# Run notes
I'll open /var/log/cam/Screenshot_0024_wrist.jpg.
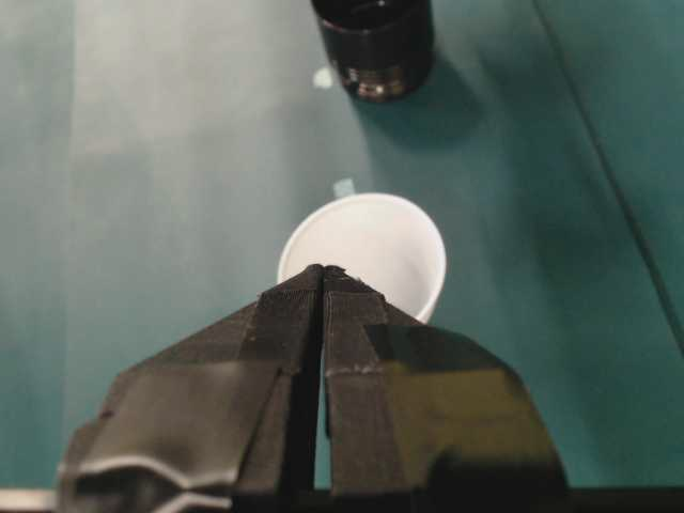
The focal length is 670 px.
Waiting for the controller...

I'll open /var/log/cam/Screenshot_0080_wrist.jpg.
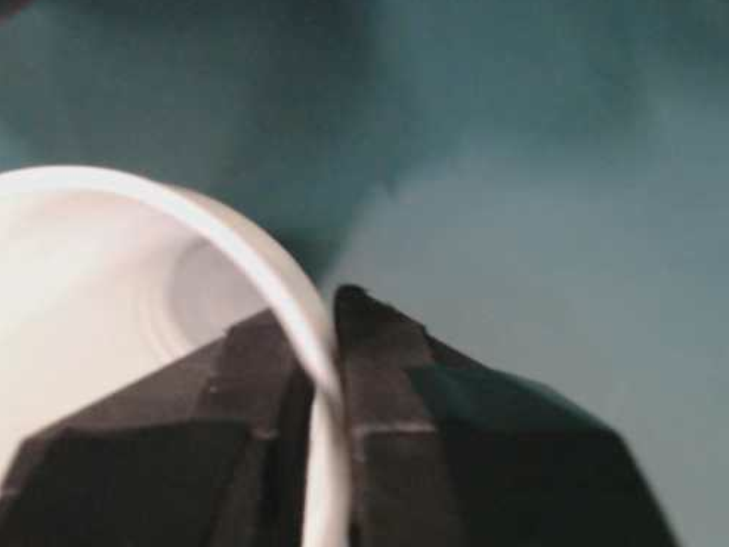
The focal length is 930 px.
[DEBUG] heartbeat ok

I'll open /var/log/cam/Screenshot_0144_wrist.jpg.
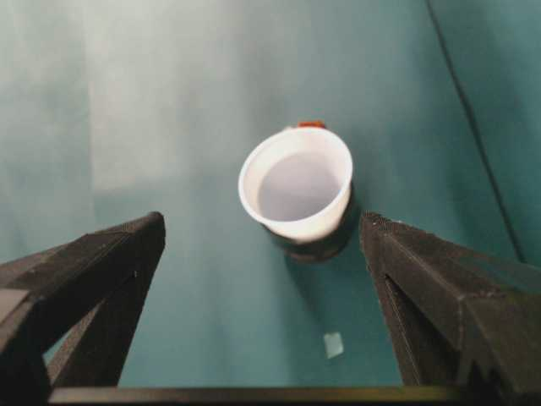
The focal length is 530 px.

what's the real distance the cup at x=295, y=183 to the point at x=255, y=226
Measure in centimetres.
6.9 centimetres.
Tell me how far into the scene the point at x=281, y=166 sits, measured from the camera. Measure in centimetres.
38.8 centimetres.
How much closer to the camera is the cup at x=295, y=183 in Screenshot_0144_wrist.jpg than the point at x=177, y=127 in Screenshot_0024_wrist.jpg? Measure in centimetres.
6.6 centimetres.
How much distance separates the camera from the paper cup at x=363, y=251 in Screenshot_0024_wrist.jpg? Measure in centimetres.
36.2 centimetres.
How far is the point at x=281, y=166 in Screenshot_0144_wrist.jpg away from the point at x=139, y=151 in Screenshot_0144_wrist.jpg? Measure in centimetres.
17.5 centimetres.
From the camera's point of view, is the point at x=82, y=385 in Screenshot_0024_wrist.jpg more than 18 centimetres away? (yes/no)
Yes.
